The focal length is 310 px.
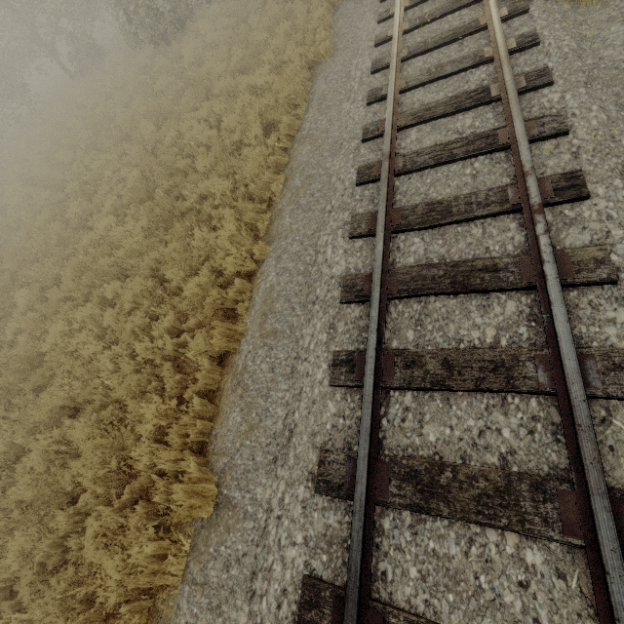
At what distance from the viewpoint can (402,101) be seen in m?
5.12

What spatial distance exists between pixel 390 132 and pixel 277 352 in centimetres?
353

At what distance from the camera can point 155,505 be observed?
4.34m

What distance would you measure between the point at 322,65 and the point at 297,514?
913cm

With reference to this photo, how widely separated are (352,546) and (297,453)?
0.96m

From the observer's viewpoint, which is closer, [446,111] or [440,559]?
[440,559]

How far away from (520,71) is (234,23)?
13.6 m

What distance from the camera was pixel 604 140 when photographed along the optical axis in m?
3.35

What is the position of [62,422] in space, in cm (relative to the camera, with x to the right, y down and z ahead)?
(-478, 212, 598)

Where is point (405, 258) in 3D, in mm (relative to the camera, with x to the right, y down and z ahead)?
(1095, -625, 3668)

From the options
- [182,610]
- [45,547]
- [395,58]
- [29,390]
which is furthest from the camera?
[29,390]

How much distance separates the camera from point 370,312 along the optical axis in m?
3.26

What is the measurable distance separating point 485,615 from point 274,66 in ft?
39.0

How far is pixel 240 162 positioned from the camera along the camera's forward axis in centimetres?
724

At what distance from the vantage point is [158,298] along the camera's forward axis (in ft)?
19.9

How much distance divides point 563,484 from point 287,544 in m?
2.25

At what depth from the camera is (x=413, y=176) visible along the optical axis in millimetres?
4223

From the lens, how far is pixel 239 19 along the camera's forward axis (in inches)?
495

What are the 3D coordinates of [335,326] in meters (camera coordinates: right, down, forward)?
(0.28, 0.16, 3.63)

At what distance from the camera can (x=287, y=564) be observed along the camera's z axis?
2.72 meters

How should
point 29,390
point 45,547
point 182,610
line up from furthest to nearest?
point 29,390 → point 45,547 → point 182,610

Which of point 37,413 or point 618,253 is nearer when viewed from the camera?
point 618,253

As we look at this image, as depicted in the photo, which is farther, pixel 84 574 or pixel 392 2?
pixel 392 2
